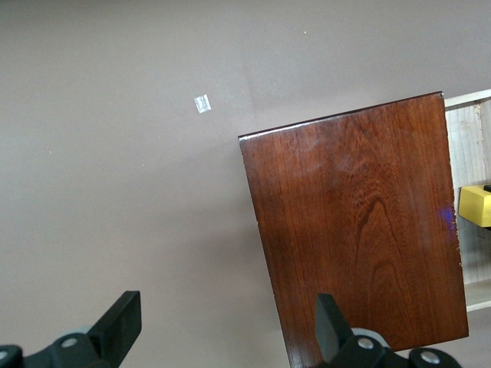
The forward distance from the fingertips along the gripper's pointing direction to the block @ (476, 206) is 27.4 cm.
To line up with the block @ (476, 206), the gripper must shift right.
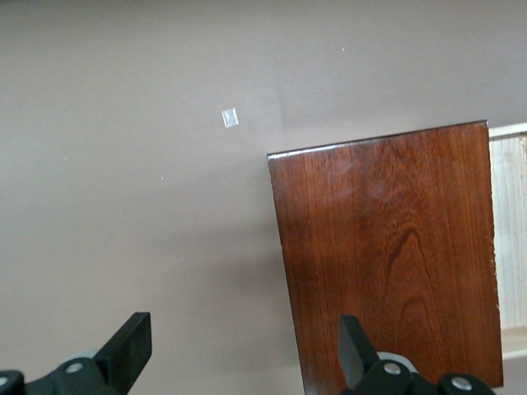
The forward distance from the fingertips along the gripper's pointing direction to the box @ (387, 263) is 22.0 cm.
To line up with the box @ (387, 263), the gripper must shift right.
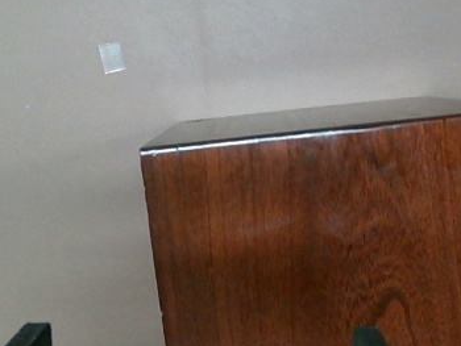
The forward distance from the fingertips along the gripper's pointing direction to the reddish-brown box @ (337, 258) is 17.2 cm.
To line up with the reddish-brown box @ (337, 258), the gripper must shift right.
